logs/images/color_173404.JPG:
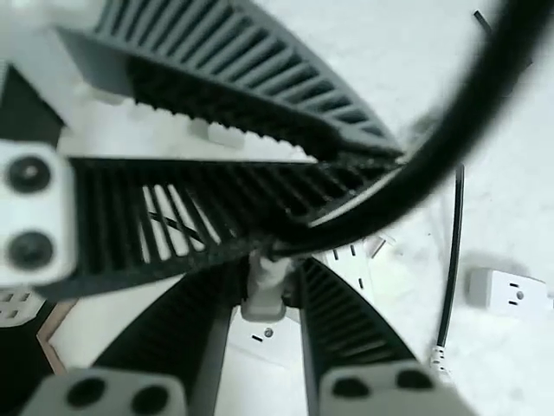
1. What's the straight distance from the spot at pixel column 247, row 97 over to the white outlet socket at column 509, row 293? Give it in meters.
0.257 metres
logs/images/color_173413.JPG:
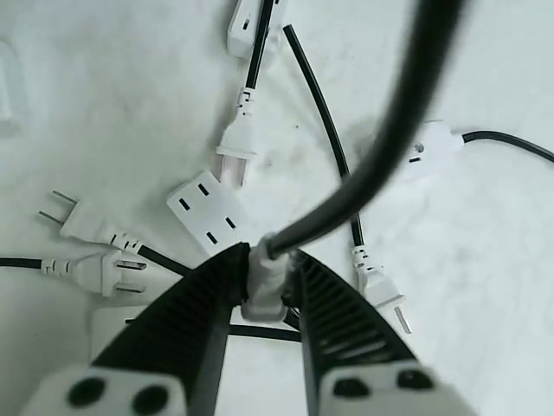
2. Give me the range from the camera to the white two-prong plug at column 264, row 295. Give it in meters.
0.125 metres
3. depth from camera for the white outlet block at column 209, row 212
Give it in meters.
0.196 metres
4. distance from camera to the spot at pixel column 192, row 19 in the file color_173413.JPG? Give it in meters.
0.232 metres
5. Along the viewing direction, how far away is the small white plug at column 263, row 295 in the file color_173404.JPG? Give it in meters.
0.123 metres
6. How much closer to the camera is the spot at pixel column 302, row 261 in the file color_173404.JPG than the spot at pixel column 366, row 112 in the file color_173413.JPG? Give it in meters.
0.109 metres
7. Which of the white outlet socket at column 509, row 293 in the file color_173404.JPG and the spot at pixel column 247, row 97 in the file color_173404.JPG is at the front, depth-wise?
The spot at pixel column 247, row 97 in the file color_173404.JPG
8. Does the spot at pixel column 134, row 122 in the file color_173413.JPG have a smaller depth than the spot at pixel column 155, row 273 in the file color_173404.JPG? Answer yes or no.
No
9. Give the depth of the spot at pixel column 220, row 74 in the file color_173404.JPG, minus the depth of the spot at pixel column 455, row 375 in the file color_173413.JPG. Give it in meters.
-0.150 metres
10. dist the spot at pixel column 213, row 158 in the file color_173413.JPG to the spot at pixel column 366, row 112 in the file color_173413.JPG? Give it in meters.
0.095 metres
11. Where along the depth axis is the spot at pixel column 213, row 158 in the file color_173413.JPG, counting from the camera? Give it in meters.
0.220 metres
